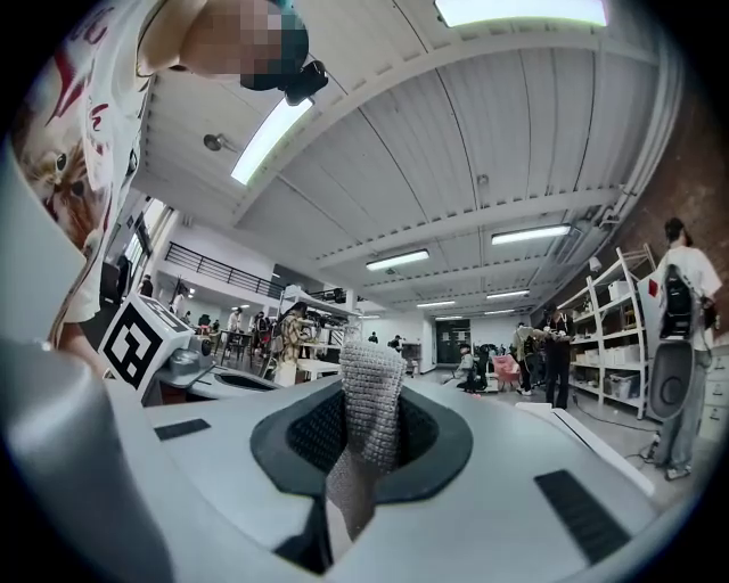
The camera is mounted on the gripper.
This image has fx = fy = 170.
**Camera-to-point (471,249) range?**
3.16 meters

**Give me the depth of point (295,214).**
2.60 meters

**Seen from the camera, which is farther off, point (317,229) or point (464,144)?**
point (317,229)

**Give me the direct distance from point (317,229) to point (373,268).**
1.30 meters

